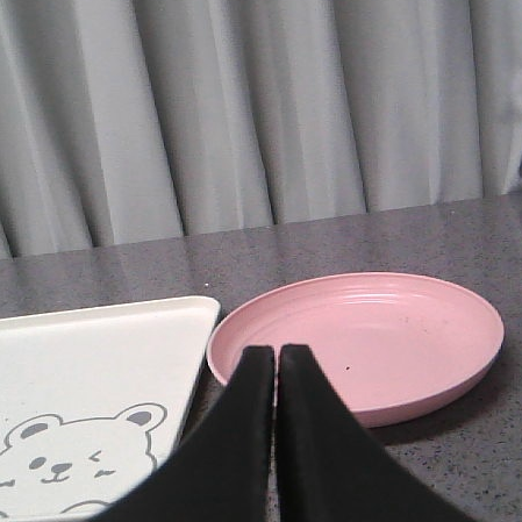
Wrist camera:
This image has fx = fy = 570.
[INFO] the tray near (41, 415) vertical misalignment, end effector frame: down: 18.0 centimeters
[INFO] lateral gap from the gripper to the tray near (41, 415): left: 15.9 centimeters
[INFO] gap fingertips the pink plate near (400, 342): 31.3 centimeters
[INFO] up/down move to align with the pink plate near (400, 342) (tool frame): down: 14.5 centimeters
